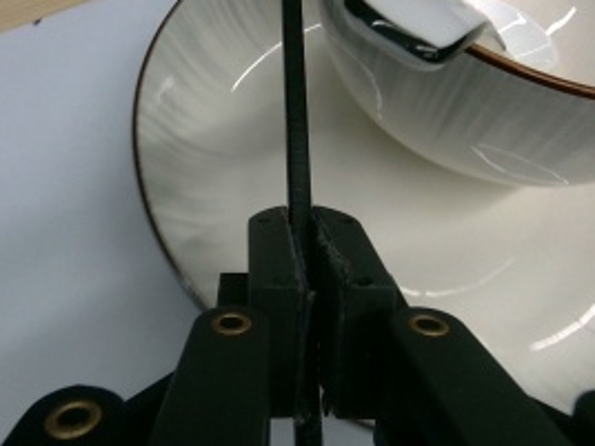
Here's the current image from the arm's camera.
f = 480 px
| additional distance point [216, 147] beyond point [513, 83] | 59 millimeters |
| pixel of the saucer | [220, 163] |
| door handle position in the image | not visible |
